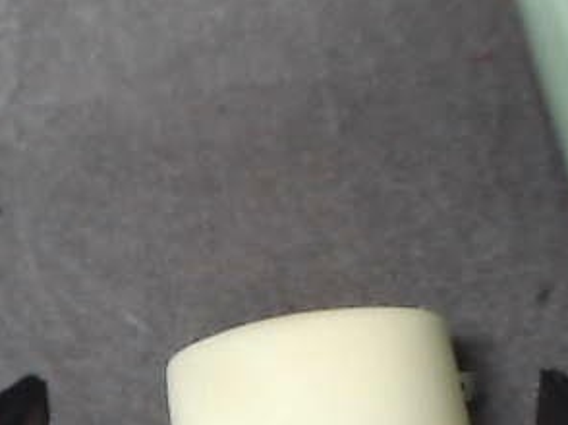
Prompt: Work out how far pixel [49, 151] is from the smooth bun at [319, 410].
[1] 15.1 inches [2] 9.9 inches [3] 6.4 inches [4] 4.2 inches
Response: 4

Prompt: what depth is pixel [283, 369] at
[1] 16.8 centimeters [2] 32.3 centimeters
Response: 1

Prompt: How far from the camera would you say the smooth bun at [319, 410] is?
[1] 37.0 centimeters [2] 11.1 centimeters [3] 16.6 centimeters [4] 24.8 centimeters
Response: 3

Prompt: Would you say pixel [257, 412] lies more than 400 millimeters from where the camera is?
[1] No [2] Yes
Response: 1

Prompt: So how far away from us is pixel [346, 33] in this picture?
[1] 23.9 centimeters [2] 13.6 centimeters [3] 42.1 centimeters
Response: 1

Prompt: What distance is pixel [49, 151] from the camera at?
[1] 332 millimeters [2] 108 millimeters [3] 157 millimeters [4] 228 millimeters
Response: 4

